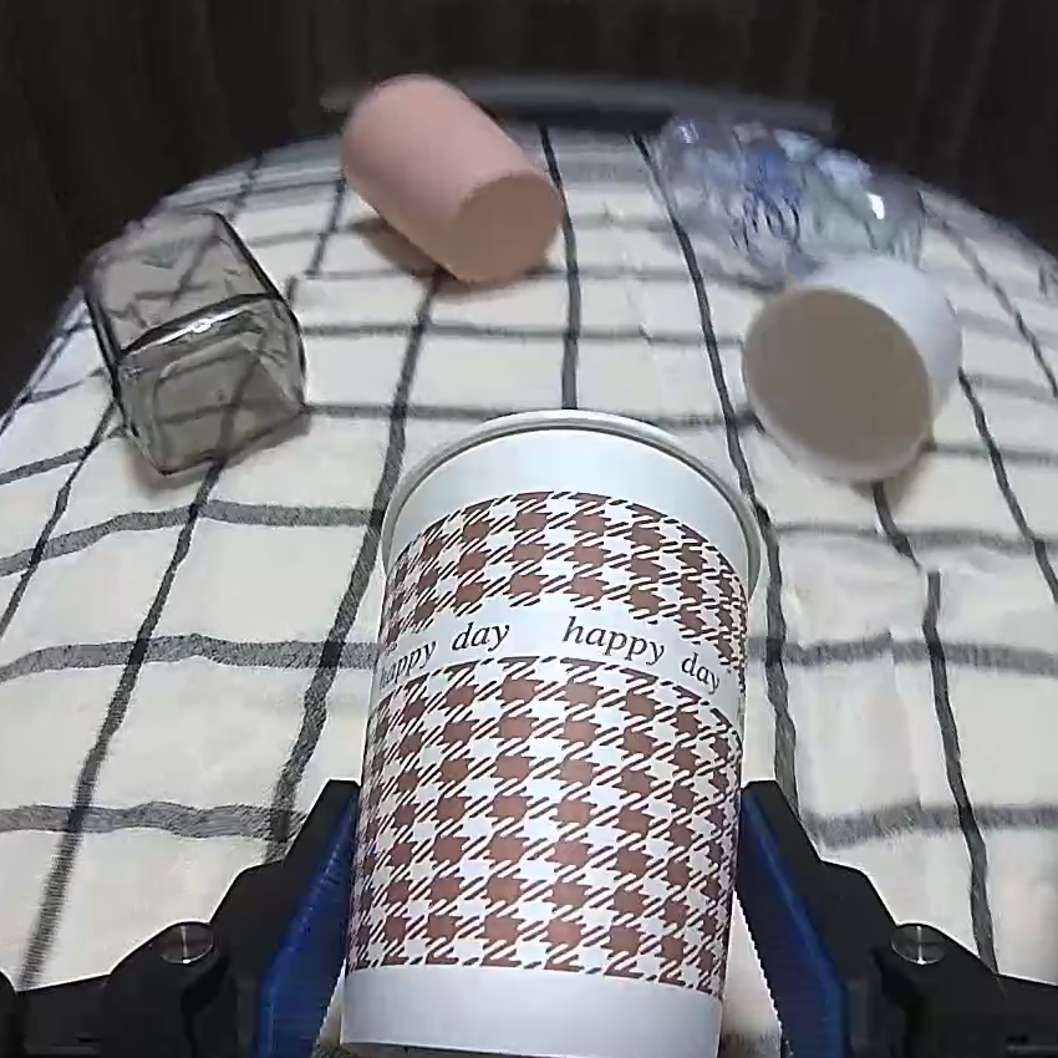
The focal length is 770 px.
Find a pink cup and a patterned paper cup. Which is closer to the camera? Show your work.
Pink cup: pixel (431, 161), depth ≈ 28.3 cm
Patterned paper cup: pixel (548, 818), depth ≈ 8.6 cm
Depths: 8.6 < 28.3
Closer to the camera: patterned paper cup
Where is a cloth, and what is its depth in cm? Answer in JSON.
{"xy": [1039, 690], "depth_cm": 19.8}
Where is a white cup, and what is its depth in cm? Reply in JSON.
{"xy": [853, 364], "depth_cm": 21.9}
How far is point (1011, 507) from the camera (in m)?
0.246
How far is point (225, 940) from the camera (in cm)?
7.5
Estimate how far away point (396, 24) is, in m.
0.639
